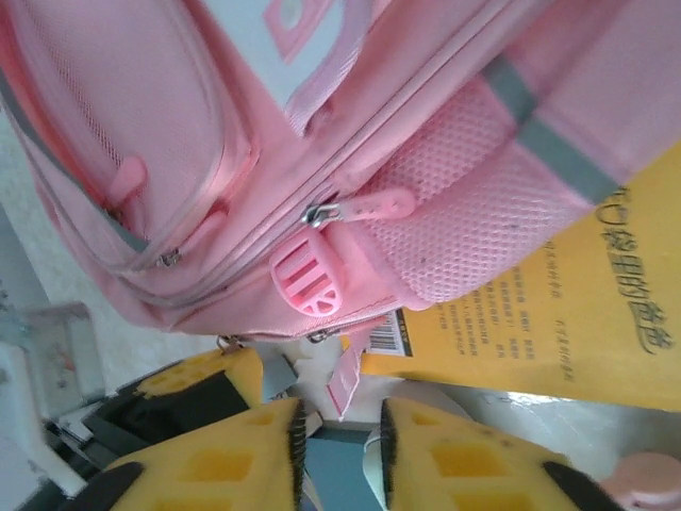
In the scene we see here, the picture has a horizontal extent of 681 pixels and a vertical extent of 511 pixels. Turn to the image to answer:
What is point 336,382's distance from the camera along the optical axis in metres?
0.310

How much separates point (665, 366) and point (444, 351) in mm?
98

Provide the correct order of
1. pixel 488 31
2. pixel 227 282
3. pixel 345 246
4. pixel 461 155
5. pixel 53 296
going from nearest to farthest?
pixel 488 31 < pixel 461 155 < pixel 345 246 < pixel 227 282 < pixel 53 296

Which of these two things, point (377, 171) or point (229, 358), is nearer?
point (377, 171)

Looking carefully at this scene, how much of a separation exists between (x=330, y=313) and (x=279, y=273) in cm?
3.0

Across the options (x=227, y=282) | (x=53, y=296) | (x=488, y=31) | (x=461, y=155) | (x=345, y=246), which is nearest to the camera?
(x=488, y=31)

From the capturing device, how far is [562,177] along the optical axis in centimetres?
13.4

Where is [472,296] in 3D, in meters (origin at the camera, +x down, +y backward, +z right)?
(0.018, -0.211, 0.067)

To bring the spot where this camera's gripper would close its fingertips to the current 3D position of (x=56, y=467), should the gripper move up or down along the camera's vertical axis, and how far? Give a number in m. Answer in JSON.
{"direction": "down", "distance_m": 0.042}

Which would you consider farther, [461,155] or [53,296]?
[53,296]

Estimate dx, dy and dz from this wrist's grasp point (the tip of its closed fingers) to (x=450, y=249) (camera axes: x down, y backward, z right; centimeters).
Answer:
(-3.9, -6.6, 4.1)

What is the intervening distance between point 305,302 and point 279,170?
0.059m

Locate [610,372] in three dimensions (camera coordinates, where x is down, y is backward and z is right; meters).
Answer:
(0.049, -0.182, 0.119)

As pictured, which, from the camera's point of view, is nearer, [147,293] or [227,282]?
[227,282]

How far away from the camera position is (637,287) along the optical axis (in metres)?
0.166

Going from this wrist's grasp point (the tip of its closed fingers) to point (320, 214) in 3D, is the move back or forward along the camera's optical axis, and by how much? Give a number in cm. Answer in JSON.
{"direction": "forward", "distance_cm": 7.9}

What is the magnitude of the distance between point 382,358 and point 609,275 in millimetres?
136

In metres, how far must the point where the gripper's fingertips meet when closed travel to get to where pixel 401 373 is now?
0.170

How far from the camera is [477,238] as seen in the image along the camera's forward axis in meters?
0.153

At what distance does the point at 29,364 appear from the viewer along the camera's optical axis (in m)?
0.151

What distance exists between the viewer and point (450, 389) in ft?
0.821

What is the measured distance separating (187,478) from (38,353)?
4.92 inches

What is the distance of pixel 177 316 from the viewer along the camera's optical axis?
0.230 metres

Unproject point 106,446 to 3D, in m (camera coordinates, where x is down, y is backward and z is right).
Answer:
(0.080, -0.178, -0.100)

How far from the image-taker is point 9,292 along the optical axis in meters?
0.695

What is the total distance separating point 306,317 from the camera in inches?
7.77

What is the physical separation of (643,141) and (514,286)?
0.089 m
